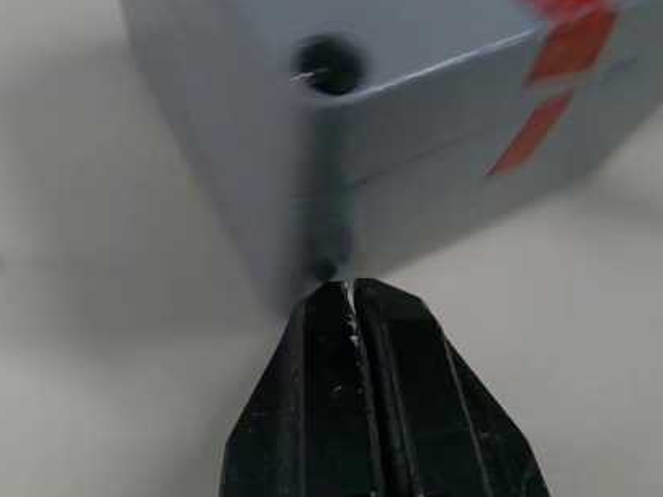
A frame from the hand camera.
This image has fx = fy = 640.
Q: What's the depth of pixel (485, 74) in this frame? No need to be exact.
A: 0.07 m
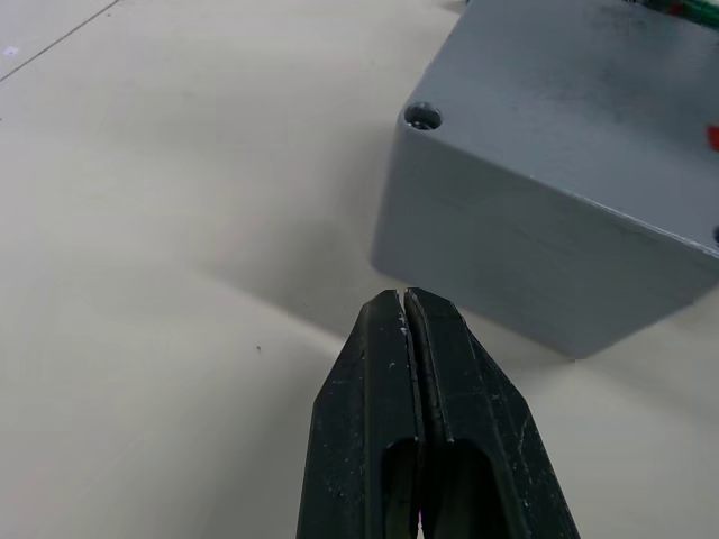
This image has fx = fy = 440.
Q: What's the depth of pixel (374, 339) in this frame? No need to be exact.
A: 0.07 m
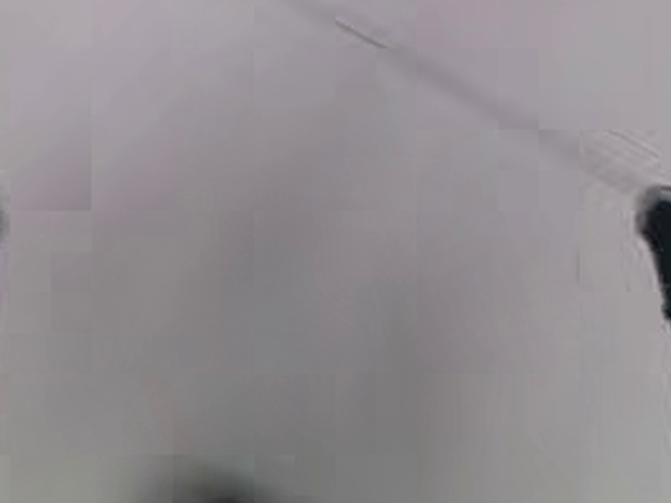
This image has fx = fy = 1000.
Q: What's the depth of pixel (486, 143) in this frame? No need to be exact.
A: 0.28 m
